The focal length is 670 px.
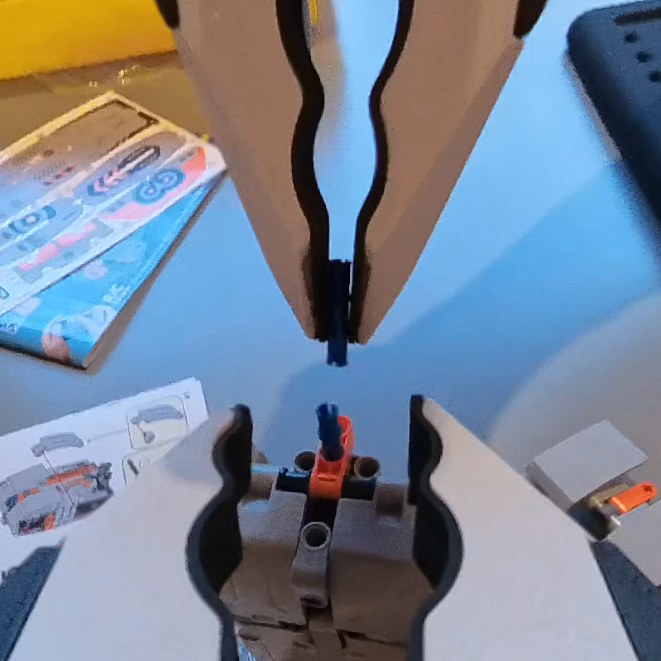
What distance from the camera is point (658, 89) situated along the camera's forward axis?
40.6 cm

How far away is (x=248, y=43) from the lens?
5.20 inches

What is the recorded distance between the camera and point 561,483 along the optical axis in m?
0.247

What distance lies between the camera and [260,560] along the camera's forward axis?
150 mm

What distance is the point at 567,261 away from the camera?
1.163ft
